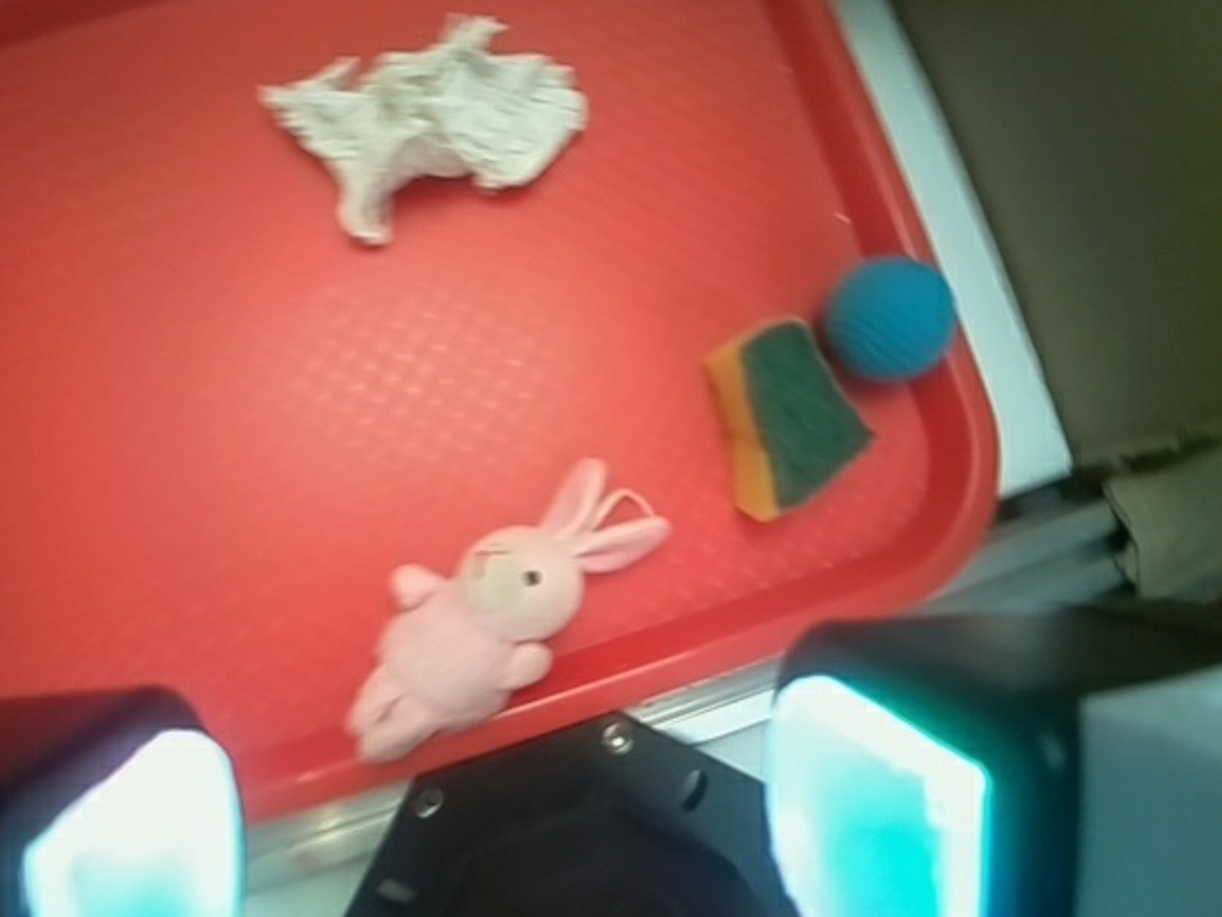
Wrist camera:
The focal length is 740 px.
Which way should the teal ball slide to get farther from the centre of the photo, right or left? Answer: right
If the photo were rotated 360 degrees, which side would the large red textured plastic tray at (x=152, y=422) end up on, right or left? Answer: left
